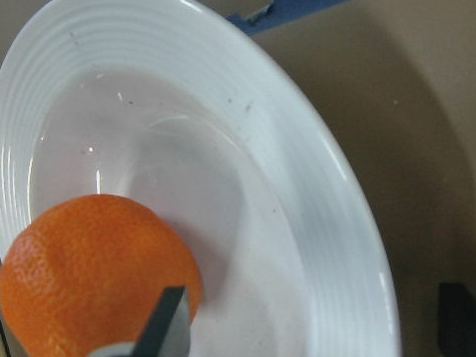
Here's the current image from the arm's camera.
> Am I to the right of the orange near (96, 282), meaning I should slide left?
Yes
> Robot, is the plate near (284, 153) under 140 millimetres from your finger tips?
Yes
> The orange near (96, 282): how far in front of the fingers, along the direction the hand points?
About 0.7 centimetres along the axis.
